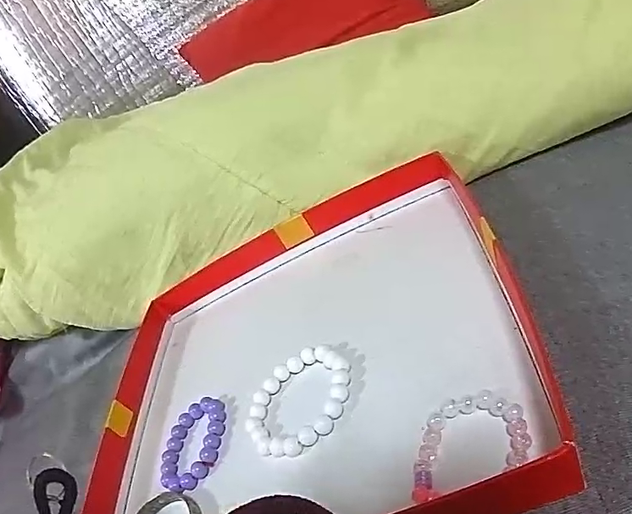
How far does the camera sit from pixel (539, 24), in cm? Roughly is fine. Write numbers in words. thirty-four centimetres
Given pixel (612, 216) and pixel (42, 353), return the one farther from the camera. pixel (42, 353)
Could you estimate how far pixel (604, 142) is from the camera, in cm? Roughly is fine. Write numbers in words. thirty-three centimetres
